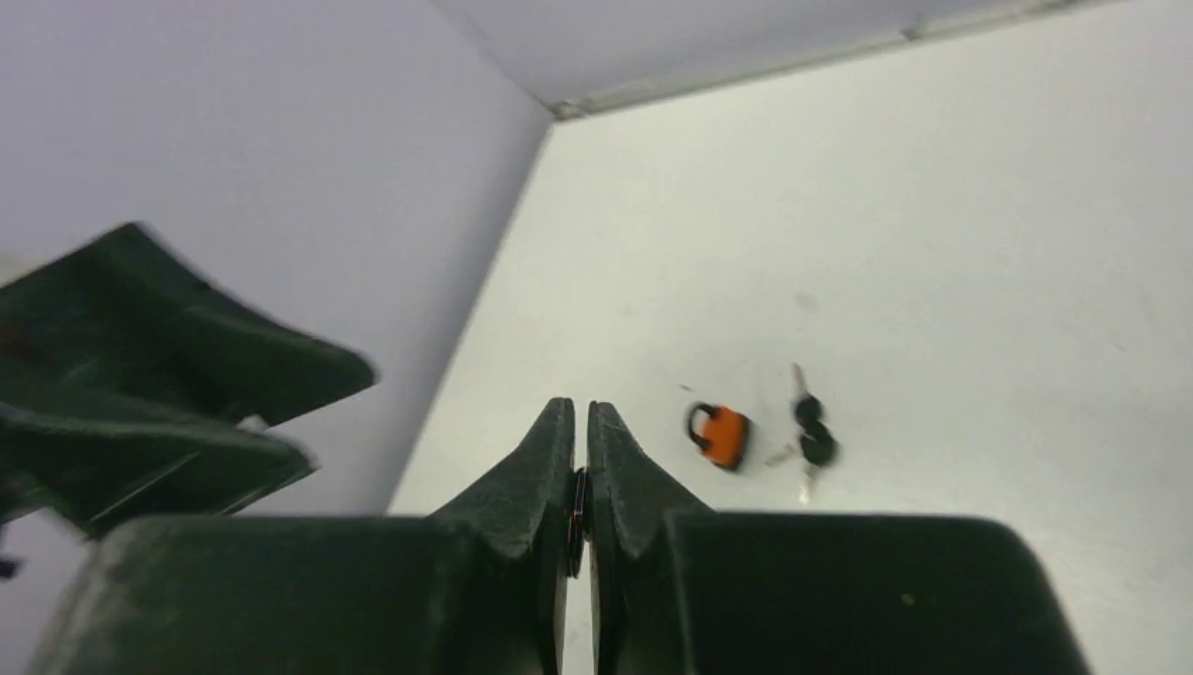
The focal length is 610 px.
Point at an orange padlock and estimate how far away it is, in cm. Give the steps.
Position in the image: (722, 436)
Opposite edges: (705, 456), (729, 408)
Size in the image = sqrt((729 - 705)**2 + (456 - 408)**2) = 54 px
Actual size ~ 4.2 cm
Depth = focal length * actual size / size in the image = 610 * 4.2 / 54 = 47.4 cm
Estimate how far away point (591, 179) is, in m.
0.797
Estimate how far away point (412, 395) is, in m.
0.854
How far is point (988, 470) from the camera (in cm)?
37.9
